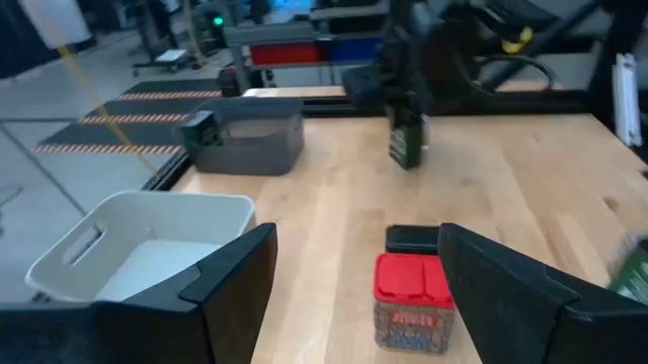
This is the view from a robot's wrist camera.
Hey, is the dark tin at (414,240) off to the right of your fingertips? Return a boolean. true
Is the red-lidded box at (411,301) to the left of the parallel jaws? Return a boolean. false
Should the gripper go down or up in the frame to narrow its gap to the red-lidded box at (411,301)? down
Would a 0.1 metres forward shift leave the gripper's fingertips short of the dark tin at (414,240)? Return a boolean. true
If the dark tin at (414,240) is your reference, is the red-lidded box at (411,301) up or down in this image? down
